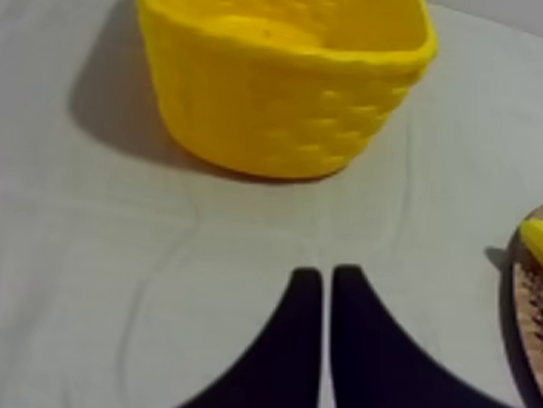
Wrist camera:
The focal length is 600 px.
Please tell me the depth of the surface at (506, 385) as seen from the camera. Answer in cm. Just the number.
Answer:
32.4
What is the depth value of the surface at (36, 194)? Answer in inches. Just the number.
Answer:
14.3
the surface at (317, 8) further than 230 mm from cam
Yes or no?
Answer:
yes
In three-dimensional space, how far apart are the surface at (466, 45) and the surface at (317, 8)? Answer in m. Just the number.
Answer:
0.220
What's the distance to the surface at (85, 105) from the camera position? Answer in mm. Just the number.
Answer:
437
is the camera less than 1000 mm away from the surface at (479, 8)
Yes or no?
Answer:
yes
